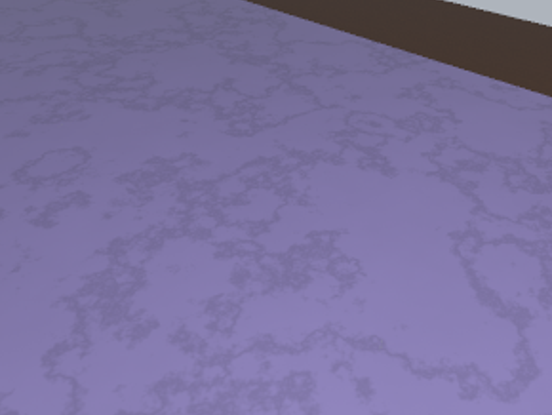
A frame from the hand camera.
Would the spot at 54,6 be farther from the viewpoint than the spot at 86,261? True or false?
true
Looking at this photo, what's the depth of the spot at 315,383 (mm)?
roughly 218 mm
Can you tell how far the spot at 421,387 is from the camera (mm)?
roughly 206 mm
Taking the spot at 158,387 as the reference, how far behind it is the spot at 61,216 in depth (mm)?
roughly 134 mm
Need depth of the spot at 122,99 from the camera. Give it in mm.
roughly 529 mm
